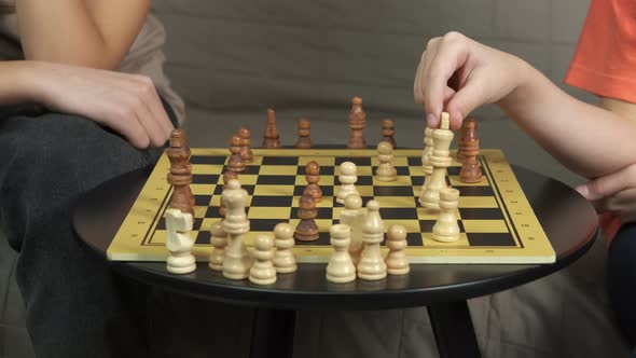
1. Does the gap between the lens and the table top at column 354, row 294 exceed 1.5 m?
No.
2. Are the camera and the chessboard at column 282, row 191 separated by more than 4 m?
No.
3. Hey, which is nearer the camera, the spot at pixel column 245, row 270 or the spot at pixel column 150, row 182?
The spot at pixel column 245, row 270.
